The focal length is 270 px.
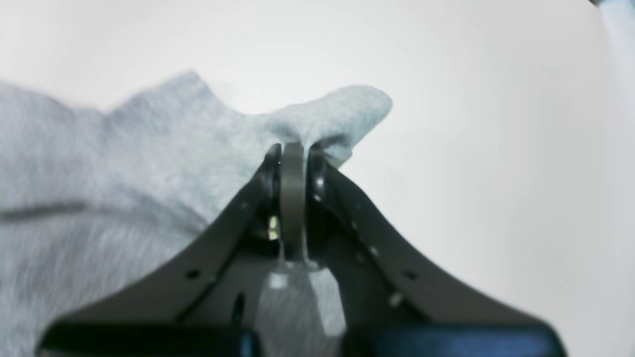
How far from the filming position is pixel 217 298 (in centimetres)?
5.8

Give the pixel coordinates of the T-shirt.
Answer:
(124, 163)

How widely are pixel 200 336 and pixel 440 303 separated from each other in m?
0.042

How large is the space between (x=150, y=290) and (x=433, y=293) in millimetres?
57

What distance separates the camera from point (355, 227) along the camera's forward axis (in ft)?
0.245

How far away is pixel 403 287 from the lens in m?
0.056

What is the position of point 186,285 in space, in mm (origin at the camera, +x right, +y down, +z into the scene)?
(-27, 22, 56)

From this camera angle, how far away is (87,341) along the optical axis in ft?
0.121

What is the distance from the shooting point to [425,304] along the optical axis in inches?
2.03

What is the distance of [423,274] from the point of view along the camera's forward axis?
0.061m

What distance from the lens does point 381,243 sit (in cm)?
7.0

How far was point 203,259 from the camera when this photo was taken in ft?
0.211

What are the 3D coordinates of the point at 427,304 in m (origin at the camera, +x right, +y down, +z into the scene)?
(0.021, 0.024, 0.051)
